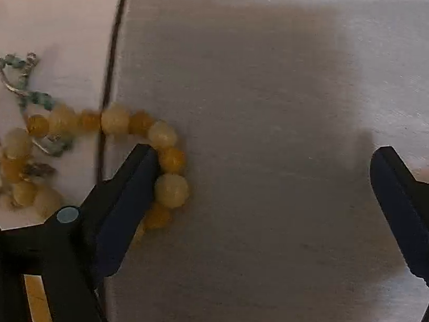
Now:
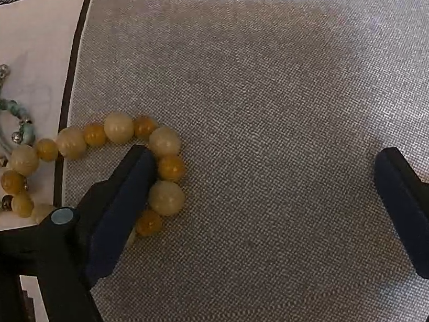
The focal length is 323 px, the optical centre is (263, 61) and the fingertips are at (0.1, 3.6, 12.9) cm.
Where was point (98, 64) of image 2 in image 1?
[140, 61]
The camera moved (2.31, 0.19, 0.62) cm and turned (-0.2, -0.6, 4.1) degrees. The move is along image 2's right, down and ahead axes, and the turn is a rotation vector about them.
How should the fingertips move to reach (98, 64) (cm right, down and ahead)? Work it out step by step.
Match in image 1: (140, 61)
Lens distortion: too large to triangulate
Estimated depth: about 15.0 cm
Right of the camera: about -8.4 cm
Down from the camera: about 0.2 cm
Offset = (right, down, depth) - fingertips = (-8.4, 0.2, 15.0) - (0.1, 3.6, 12.9) = (-8.5, -3.4, 2.1) cm
Between the fingers? no
